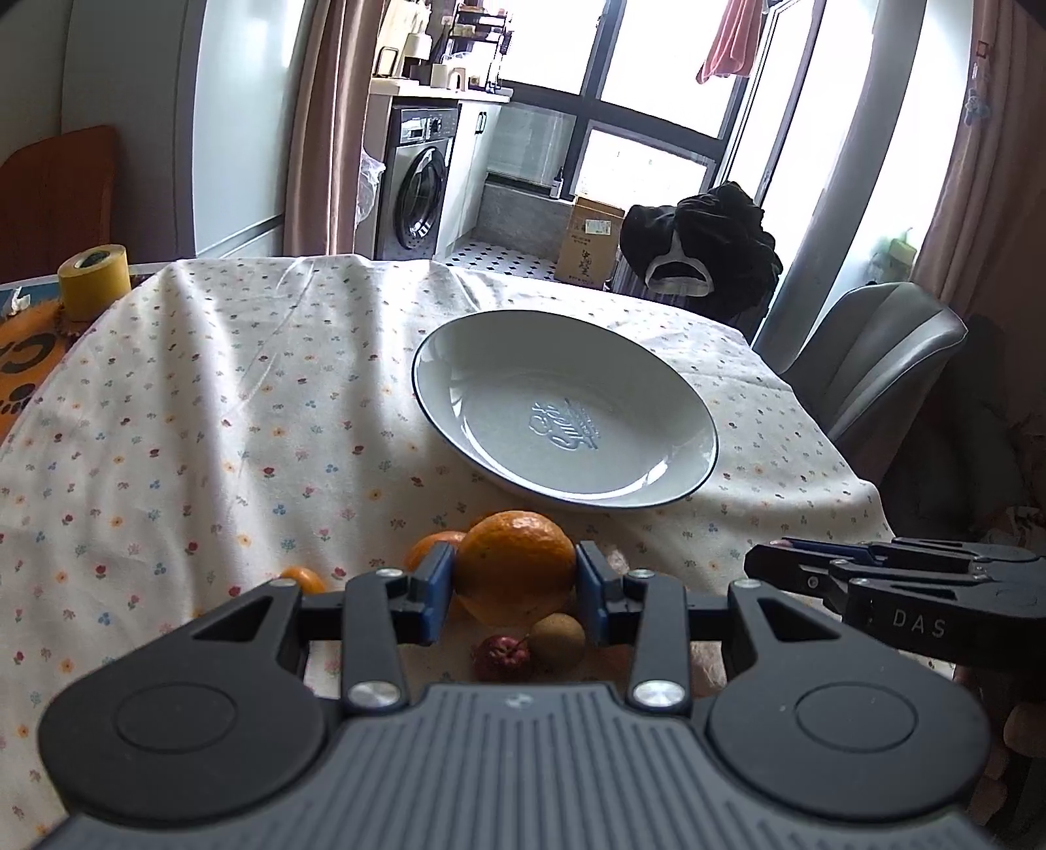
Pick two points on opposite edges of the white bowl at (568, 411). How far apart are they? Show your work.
Real span ≈ 20.3 cm
Opposite edges: (415, 354), (714, 465)
Span in pixels = √((714 - 415)² + (465 - 354)²) = 319 px
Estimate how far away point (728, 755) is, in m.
0.045
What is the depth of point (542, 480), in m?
0.292
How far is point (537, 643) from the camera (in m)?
0.197
